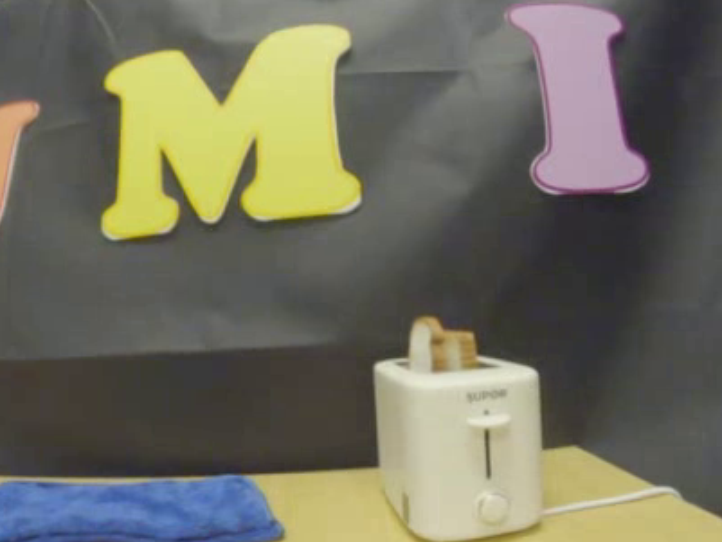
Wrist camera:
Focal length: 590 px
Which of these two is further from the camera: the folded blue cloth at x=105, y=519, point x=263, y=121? Point x=263, y=121 is more distant.
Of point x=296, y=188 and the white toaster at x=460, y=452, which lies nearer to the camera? The white toaster at x=460, y=452 is closer to the camera.
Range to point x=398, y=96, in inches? 31.4 in or so.
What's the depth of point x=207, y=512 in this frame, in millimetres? Approximately 544 mm.
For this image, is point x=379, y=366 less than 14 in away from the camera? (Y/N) N
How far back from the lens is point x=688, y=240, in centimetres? Approximately 71.1 cm.
